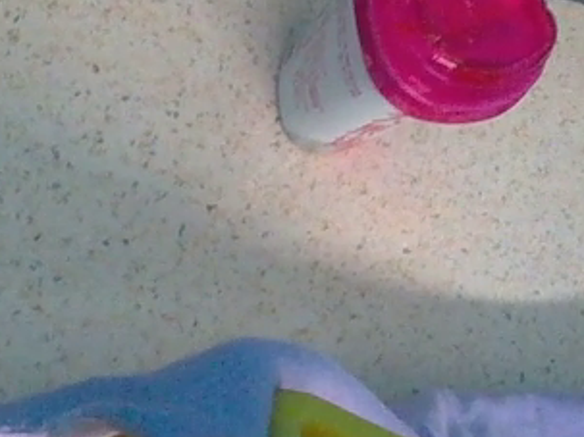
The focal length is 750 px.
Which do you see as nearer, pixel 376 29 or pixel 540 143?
pixel 376 29

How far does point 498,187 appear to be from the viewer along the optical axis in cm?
43.7

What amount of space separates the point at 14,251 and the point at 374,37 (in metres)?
0.162

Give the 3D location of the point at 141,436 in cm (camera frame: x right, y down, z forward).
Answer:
(-1.5, 2.1, 7.5)

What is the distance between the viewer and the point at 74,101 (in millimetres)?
318

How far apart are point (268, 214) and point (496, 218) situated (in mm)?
146

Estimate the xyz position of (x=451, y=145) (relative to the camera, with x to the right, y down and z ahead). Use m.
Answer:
(0.090, -0.042, 0.427)

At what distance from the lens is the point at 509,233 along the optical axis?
1.415 feet

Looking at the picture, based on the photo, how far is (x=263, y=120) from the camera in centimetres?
36.6

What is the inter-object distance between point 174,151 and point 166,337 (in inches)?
3.28

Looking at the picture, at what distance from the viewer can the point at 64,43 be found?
1.058 feet

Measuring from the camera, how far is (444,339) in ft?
1.274

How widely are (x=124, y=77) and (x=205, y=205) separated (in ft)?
0.225

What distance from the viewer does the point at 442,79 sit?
0.281 m

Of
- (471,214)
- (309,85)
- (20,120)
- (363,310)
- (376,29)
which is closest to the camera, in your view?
(376,29)

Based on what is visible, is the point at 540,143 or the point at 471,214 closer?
the point at 471,214

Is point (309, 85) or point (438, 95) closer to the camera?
point (438, 95)

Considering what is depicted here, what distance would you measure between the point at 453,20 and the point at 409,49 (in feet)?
0.088

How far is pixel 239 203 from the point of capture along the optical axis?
348 millimetres

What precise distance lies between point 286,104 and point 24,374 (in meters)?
0.171

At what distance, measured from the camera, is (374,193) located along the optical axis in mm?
390

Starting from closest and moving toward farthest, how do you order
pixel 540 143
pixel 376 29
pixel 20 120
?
pixel 376 29 → pixel 20 120 → pixel 540 143

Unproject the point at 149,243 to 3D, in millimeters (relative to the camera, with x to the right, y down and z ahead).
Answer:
(-61, 10, 320)
